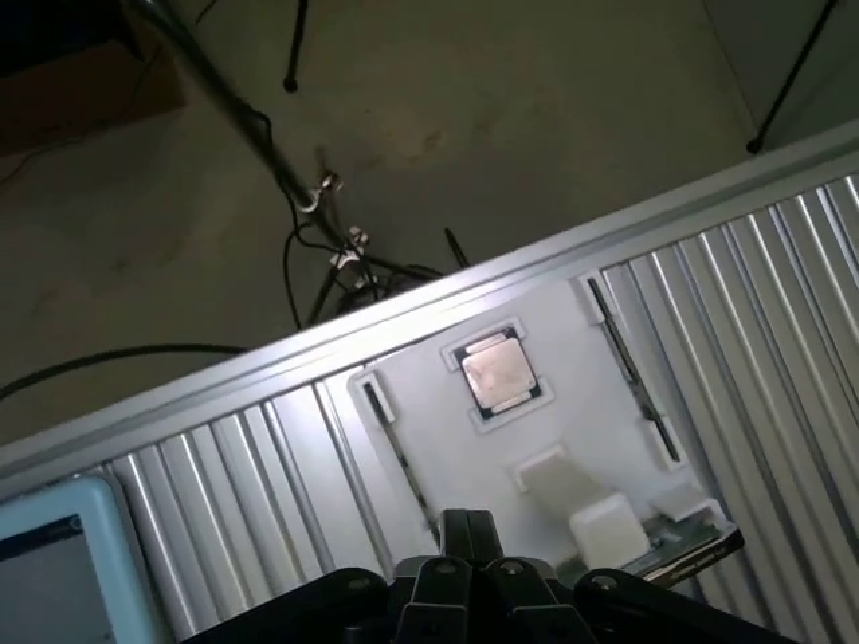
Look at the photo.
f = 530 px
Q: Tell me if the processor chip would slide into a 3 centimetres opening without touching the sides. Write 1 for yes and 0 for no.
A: 0
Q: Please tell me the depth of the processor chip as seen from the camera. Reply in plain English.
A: In camera coordinates, the processor chip has a depth of 35.9 centimetres.
